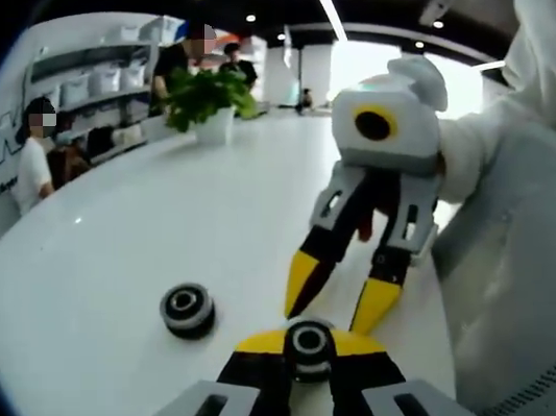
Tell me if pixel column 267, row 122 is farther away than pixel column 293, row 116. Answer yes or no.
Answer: No.
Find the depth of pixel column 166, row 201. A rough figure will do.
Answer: 0.34 m.
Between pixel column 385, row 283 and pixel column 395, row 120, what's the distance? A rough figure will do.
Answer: 0.10 m.
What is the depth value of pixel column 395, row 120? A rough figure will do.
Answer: 0.11 m.
